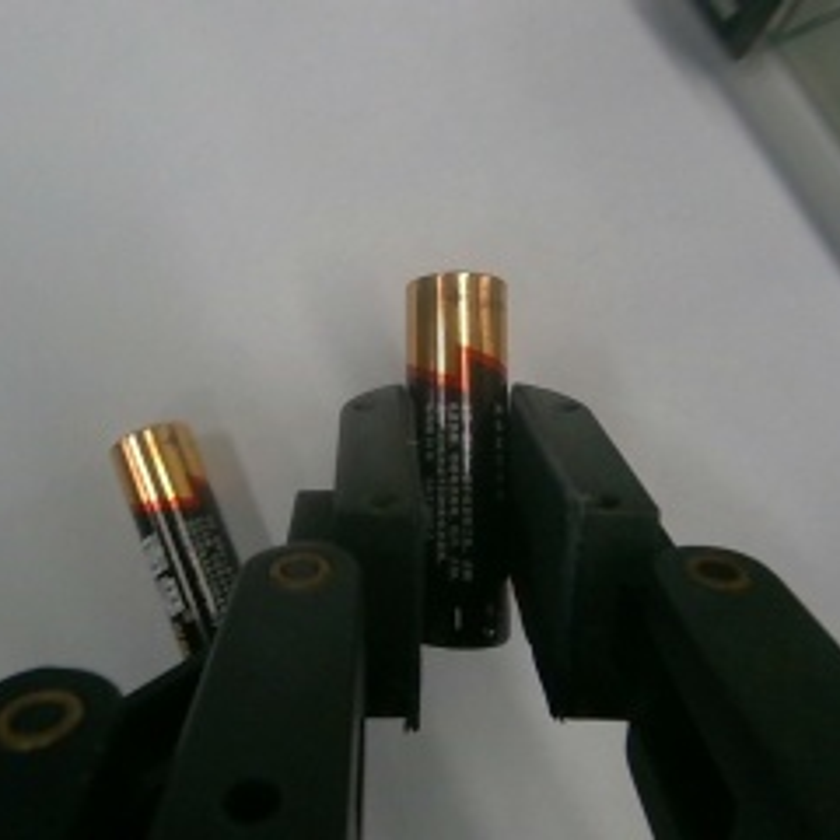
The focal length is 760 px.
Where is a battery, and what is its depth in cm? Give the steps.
Position in the image: (456, 299)
Endpoints: (456, 274), (456, 645)
Size in the image = 645 - 274 = 371 px
Real size ≈ 4.8 cm
Distance = focal length × real size / size in the image = 760 × 4.8 / 371 = 9.8 cm
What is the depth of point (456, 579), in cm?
9.5
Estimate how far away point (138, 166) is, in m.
0.15
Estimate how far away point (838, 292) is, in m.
0.14
